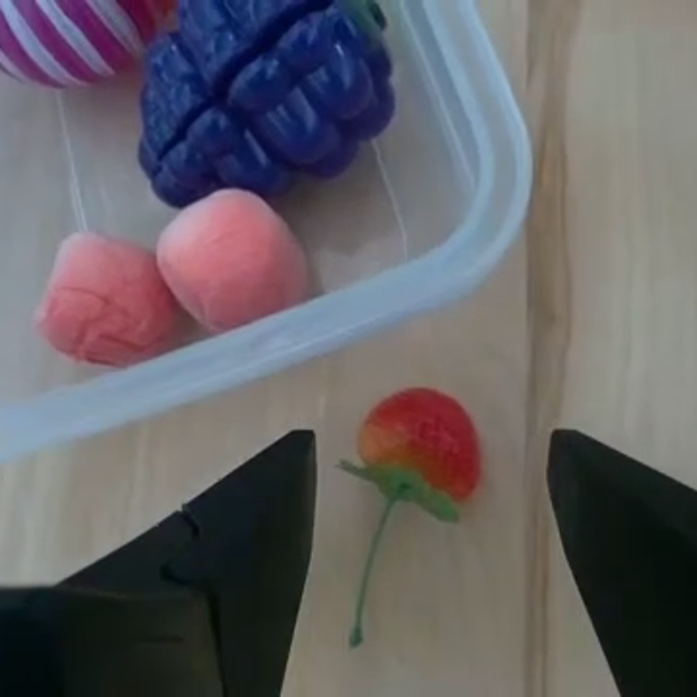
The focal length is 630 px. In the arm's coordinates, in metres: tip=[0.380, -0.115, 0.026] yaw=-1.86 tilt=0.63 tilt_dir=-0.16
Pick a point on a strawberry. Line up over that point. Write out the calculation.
Strawberry: at (417, 432)
Going straight down, the gripper lands at: (439, 470)
Offset right in the image ≈ -0.004 m
Offset up in the image ≈ 0.007 m
Image right, in the arm's axes = (cos(yaw), sin(yaw)) = (cos(-1.86), sin(-1.86)) = (-0.285, -0.958)
Image up, in the arm's axes = (-sin(yaw), cos(yaw)) = (0.958, -0.285)
Move = offset right × image right + offset up × image up = -0.004 × (-0.285, -0.958) + 0.007 × (0.958, -0.285) = (0.008, 0.002) m
Target = tip + move = (0.380, -0.115) + (0.008, 0.002) = (0.388, -0.113) m
Distance to move = √(0.008² + 0.002²) = 0.008 m
Lined up before moving (within 0.02 m)? 0.008 < 0.02, so yes
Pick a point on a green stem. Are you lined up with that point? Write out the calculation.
Green stem: at (357, 632)
Going straight down, the gripper lands at: (439, 470)
Offset right in the image ≈ -0.018 m
Offset up in the image ≈ -0.033 m
Image right, in the arm's axes = (cos(yaw), sin(yaw)) = (cos(-1.86), sin(-1.86)) = (-0.285, -0.958)
Image up, in the arm's axes = (-sin(yaw), cos(yaw)) = (0.958, -0.285)
Move = offset right × image right + offset up × image up = -0.018 × (-0.285, -0.958) + (-0.033) × (0.958, -0.285) = (-0.026, 0.027) m
Target = tip + move = (0.380, -0.115) + (-0.026, 0.027) = (0.354, -0.088) m
Distance to move = √((-0.026)² + 0.027²) = 0.037 m
Lined up (within 0.02 m)? 0.037 ≥ 0.02, so no
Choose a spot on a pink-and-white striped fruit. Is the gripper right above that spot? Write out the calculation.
Pink-and-white striped fruit: at (55, 41)
Going straight down, the gripper lands at: (439, 470)
Offset right in the image ≈ -0.085 m
Offset up in the image ≈ 0.098 m
Image right, in the arm's axes = (cos(yaw), sin(yaw)) = (cos(-1.86), sin(-1.86)) = (-0.285, -0.958)
Image up, in the arm's axes = (-sin(yaw), cos(yaw)) = (0.958, -0.285)
Move = offset right × image right + offset up × image up = -0.085 × (-0.285, -0.958) + 0.098 × (0.958, -0.285) = (0.118, 0.054) m
Target = tip + move = (0.380, -0.115) + (0.118, 0.054) = (0.498, -0.061) m
Distance to move = √(0.118² + 0.054²) = 0.130 m
Lined up (within 0.02 m)? 0.130 ≥ 0.02, so no
